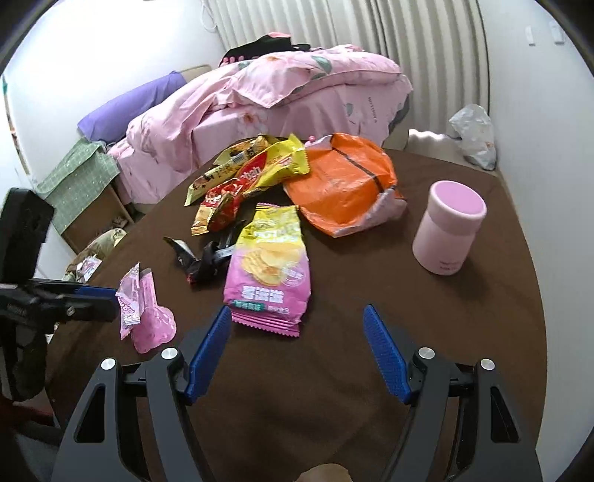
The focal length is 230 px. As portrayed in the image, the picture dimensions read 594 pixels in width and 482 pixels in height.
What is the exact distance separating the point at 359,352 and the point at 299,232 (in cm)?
11.0

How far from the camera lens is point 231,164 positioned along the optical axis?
11.21 inches

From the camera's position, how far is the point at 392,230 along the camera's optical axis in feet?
0.71

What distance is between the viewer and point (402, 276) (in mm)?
180

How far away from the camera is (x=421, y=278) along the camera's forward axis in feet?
0.57

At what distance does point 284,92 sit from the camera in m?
0.35

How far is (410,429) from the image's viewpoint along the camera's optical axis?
1.63 inches

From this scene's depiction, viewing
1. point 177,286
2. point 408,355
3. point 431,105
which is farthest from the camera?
point 431,105

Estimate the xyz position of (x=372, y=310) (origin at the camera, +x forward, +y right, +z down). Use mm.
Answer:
(107, 37, 30)

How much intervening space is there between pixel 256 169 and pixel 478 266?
28.6 cm

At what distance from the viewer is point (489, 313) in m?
0.14

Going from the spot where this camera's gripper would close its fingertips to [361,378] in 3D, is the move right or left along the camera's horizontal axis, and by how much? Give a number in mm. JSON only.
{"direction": "right", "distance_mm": 41}

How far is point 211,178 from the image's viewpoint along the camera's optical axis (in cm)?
28.7

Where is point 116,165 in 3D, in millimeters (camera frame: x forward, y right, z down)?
(1144, -1261, -586)

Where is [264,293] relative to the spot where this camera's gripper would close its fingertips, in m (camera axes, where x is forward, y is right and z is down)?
(0.032, -0.024, -0.005)

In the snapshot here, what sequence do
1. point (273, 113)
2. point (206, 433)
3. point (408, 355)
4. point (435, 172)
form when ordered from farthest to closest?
point (273, 113), point (435, 172), point (206, 433), point (408, 355)

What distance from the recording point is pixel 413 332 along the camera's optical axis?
5.73 inches

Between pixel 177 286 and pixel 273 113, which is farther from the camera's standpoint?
pixel 273 113

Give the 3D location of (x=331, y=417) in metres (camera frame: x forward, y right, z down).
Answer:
(0.115, 0.021, 0.105)

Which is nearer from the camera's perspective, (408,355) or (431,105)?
(408,355)

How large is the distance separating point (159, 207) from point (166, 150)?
0.40m

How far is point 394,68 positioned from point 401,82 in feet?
1.17

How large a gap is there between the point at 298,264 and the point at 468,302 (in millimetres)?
149

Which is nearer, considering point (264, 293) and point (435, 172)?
point (264, 293)

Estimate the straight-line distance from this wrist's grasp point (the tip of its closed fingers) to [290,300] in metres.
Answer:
0.03

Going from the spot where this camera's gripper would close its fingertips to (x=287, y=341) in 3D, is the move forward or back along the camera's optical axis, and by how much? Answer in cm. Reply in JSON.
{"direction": "forward", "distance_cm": 2.7}

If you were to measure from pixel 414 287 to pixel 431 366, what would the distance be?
11.8 centimetres
